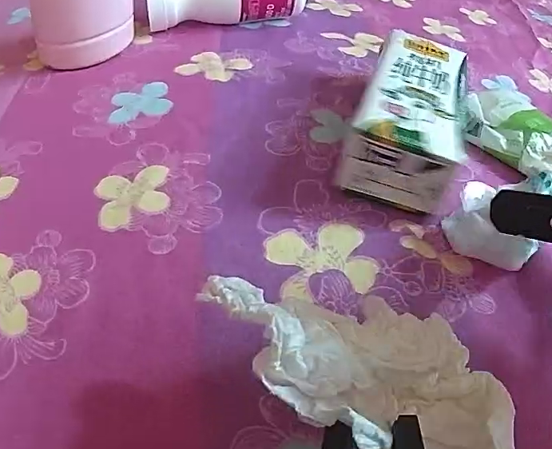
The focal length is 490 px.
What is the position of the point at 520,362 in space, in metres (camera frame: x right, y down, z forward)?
(0.094, 0.052, 0.168)

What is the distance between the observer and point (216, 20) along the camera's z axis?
322 millimetres

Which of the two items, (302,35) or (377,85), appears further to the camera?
(302,35)

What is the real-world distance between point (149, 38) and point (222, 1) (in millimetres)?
55

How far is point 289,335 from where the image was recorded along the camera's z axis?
5.10 inches

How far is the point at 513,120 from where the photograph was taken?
0.805 feet

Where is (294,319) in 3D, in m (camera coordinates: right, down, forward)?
(0.005, 0.026, 0.134)

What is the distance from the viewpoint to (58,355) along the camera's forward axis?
0.161 metres

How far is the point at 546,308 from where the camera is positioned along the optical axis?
186 mm

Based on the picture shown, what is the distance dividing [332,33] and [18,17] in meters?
0.266

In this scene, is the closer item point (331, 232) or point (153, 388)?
point (153, 388)

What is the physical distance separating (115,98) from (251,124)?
83 mm

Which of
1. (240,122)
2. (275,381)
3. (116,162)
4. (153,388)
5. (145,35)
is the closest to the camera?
(275,381)

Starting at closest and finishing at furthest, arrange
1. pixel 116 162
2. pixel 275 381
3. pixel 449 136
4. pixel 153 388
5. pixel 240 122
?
pixel 275 381
pixel 153 388
pixel 449 136
pixel 116 162
pixel 240 122

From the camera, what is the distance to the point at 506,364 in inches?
6.57

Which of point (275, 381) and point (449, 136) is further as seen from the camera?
point (449, 136)

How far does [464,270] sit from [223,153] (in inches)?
4.91

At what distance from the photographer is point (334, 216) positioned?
0.212 metres

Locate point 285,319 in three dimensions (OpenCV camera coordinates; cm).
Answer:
(0.2, 2.6, 13.3)

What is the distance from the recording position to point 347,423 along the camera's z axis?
0.110m

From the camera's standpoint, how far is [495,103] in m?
0.253

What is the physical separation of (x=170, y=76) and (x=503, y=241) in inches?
8.19

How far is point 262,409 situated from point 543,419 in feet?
0.342
